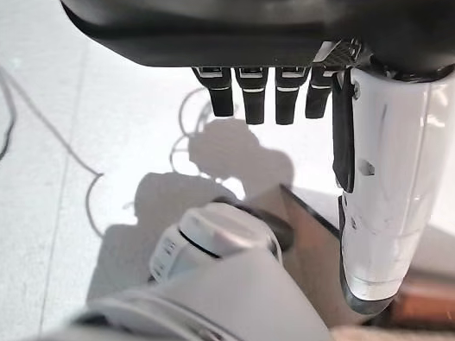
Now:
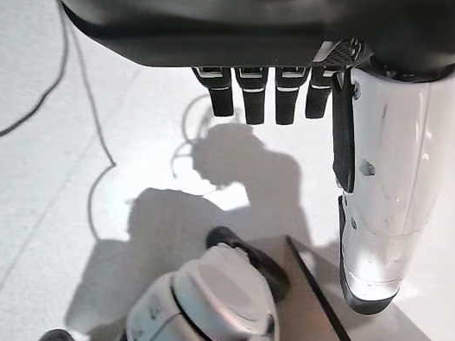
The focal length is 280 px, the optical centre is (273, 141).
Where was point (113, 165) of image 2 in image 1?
[98, 176]
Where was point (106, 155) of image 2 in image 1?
[88, 171]
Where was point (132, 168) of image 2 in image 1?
[115, 176]
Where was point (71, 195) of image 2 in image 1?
[69, 220]
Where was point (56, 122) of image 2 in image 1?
[25, 160]
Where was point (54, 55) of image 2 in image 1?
out of view
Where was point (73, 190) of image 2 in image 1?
[70, 214]
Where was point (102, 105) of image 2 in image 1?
[61, 129]
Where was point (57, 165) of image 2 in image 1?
[44, 198]
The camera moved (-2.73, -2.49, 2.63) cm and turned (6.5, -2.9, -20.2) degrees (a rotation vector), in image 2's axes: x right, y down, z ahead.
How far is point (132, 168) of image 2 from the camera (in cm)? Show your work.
In image 1: (115, 176)
Lens distortion: small
With the camera's turn undone = (115, 176) rotated by (-6.5, 2.9, 20.2) degrees = (124, 153)
Shift in y = 153 - 168 = -15 px
Pixels from centre = 153 - 141 = 12 px
Depth = (focal length * move down - pixels from centre * move ahead) / shift = (280 * (-2.49) - 12 * 2.63) / (-15) = (-697.2 - 31.56) / (-15) = -728.76 / (-15) = 48.6 cm
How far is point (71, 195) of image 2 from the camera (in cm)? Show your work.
In image 1: (69, 220)
Lens distortion: small
With the camera's turn undone = (69, 220) rotated by (-6.5, 2.9, 20.2) degrees = (66, 178)
Shift in y = 178 - 195 = -17 px
Pixels from centre = 178 - 141 = 37 px
Depth = (focal length * move down - pixels from centre * move ahead) / shift = (280 * (-2.49) - 37 * 2.63) / (-17) = (-697.2 - 97.31) / (-17) = -794.51 / (-17) = 46.7 cm
